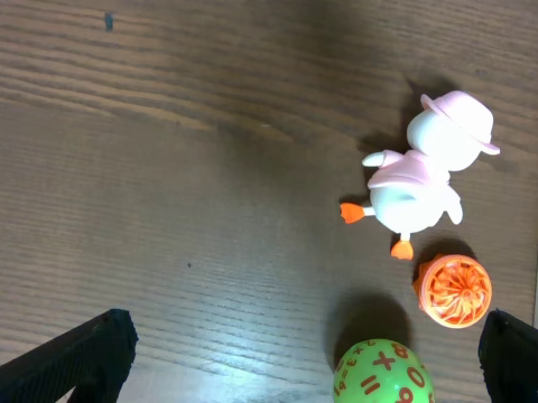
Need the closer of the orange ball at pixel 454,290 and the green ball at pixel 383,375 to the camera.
green ball
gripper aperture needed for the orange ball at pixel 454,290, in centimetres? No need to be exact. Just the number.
5
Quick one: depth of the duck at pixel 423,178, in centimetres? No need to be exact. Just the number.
24
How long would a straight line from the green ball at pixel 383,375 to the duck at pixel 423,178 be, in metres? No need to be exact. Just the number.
0.13
